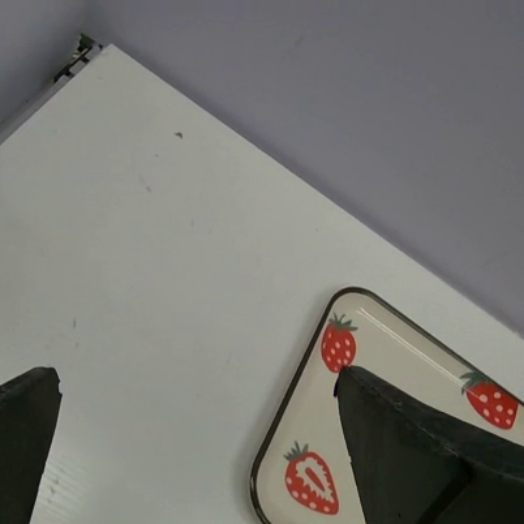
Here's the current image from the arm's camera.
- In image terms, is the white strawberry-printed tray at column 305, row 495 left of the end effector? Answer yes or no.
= no
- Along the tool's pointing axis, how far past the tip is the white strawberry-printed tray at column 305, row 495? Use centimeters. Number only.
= 7.6
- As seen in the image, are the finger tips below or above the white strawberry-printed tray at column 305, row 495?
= above
